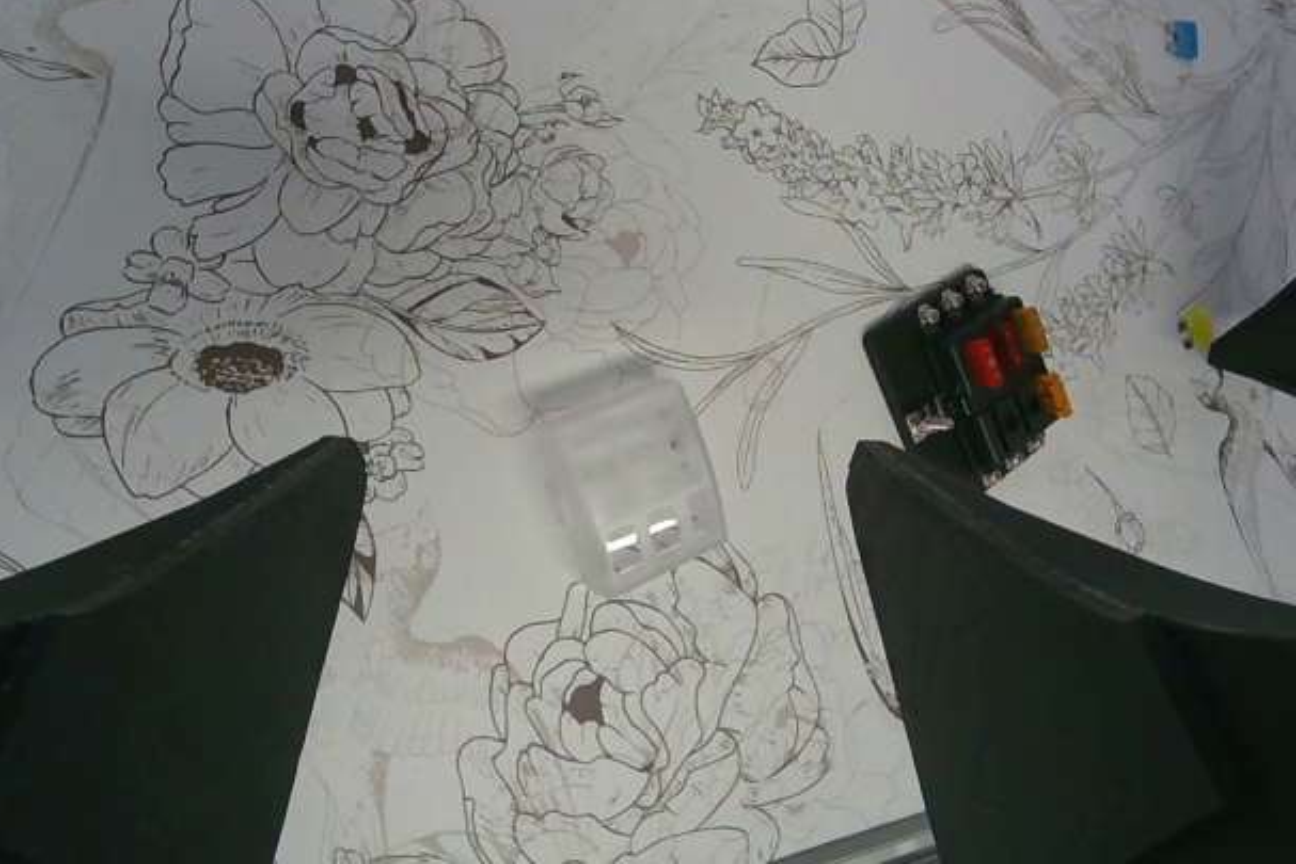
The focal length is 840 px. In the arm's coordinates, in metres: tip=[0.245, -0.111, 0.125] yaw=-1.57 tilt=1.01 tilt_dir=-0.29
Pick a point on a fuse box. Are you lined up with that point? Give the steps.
Fuse box: pixel (970, 378)
Going straight down, the gripper lands at: (434, 437)
Offset right in the image ≈ 0.203 m
Offset up in the image ≈ 0.021 m
Image right, in the arm's axes = (cos(yaw), sin(yaw)) = (cos(-1.57), sin(-1.57)) = (0.001, -1.000)
Image up, in the arm's axes = (-sin(yaw), cos(yaw)) = (1.000, 0.001)
Move = offset right × image right + offset up × image up = 0.203 × (0.001, -1.000) + 0.021 × (1.000, 0.001) = (0.021, -0.203) m
New position = tip + move = (0.245, -0.111) + (0.021, -0.203) = (0.266, -0.314) m
Length of the move = √(0.021² + (-0.203)²) = 0.204 m
Lined up (within 0.02 m)? 0.204 ≥ 0.02, so no
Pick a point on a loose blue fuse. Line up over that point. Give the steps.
Loose blue fuse: pixel (1183, 39)
Going straight down, the gripper lands at: (434, 437)
Offset right in the image ≈ 0.377 m
Offset up in the image ≈ 0.197 m
Image right, in the arm's axes = (cos(yaw), sin(yaw)) = (cos(-1.57), sin(-1.57)) = (0.001, -1.000)
Image up, in the arm's axes = (-sin(yaw), cos(yaw)) = (1.000, 0.001)
Move = offset right × image right + offset up × image up = 0.377 × (0.001, -1.000) + 0.197 × (1.000, 0.001) = (0.197, -0.377) m
New position = tip + move = (0.245, -0.111) + (0.197, -0.377) = (0.442, -0.488) m
Length of the move = √(0.197² + (-0.377)²) = 0.425 m
Lined up before moving (within 0.02 m)? 0.425 ≥ 0.02, so no
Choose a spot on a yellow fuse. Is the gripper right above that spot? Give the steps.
Yellow fuse: pixel (1198, 327)
Going straight down, the gripper lands at: (434, 437)
Offset right in the image ≈ 0.387 m
Offset up in the image ≈ 0.051 m
Image right, in the arm's axes = (cos(yaw), sin(yaw)) = (cos(-1.57), sin(-1.57)) = (0.001, -1.000)
Image up, in the arm's axes = (-sin(yaw), cos(yaw)) = (1.000, 0.001)
Move = offset right × image right + offset up × image up = 0.387 × (0.001, -1.000) + 0.051 × (1.000, 0.001) = (0.051, -0.387) m
New position = tip + move = (0.245, -0.111) + (0.051, -0.387) = (0.296, -0.498) m
Length of the move = √(0.051² + (-0.387)²) = 0.390 m
Lined up (within 0.02 m)? 0.390 ≥ 0.02, so no
